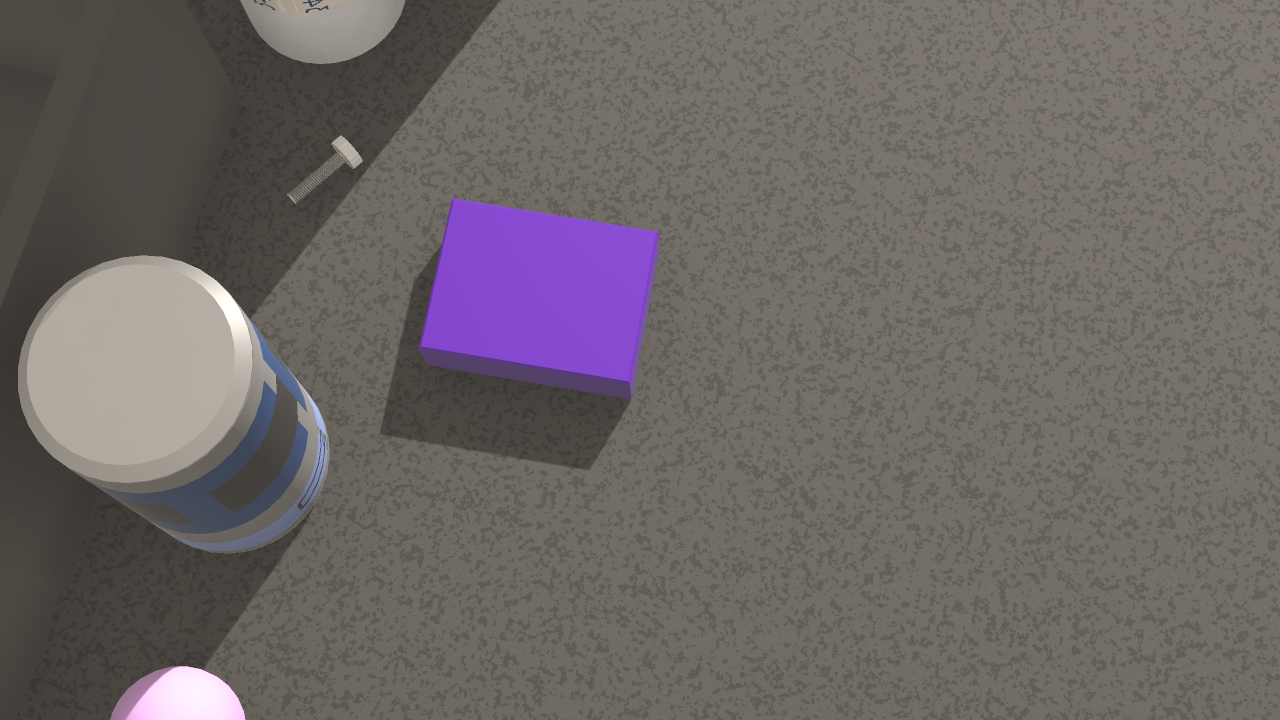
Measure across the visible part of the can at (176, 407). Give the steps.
Actual span ≈ 6.4 cm
Endpoints: (116, 498), (241, 310)
Span in the image = √((241 - 116)² + (498 - 310)²) = 226 px
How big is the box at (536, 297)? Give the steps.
Actual span ≈ 7.3 cm
Endpoints: (434, 280), (646, 316)
Span in the image = √((646 - 434)² + (316 - 280)²) = 215 px
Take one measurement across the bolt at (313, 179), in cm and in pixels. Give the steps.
Actual span ≈ 2.8 cm
Endpoints: (291, 198), (353, 147)
Span in the image = √((353 - 291)² + (198 - 147)²) = 80 px
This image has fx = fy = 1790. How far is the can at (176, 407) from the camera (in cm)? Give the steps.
Depth = focal length × actual span / span in the image = 1790 × 6.4 / 226 = 50.7 cm
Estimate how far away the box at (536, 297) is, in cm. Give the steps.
Depth = focal length × actual span / span in the image = 1790 × 7.3 / 215 = 60.8 cm
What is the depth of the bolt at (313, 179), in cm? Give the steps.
Depth = focal length × actual span / span in the image = 1790 × 2.8 / 80 = 62.6 cm
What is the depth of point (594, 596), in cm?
59.8
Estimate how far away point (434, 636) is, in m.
0.596
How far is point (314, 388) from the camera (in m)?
0.621
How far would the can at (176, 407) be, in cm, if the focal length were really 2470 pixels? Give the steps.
Depth = focal length × actual span / span in the image = 2470 × 6.4 / 226 = 69.9 cm
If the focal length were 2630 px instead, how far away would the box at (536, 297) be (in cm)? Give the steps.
Depth = focal length × actual span / span in the image = 2630 × 7.3 / 215 = 89.3 cm
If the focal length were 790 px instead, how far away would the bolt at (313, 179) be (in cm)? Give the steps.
Depth = focal length × actual span / span in the image = 790 × 2.8 / 80 = 27.6 cm
